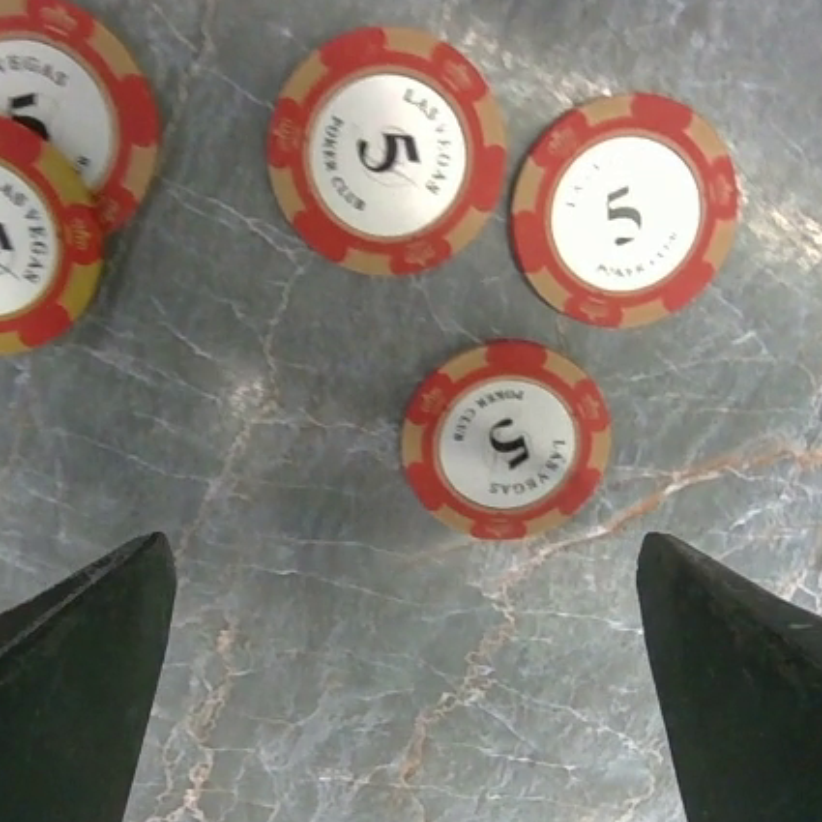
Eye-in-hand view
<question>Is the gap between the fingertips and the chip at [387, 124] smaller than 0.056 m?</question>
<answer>no</answer>
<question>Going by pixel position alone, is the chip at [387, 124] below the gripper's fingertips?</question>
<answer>no</answer>
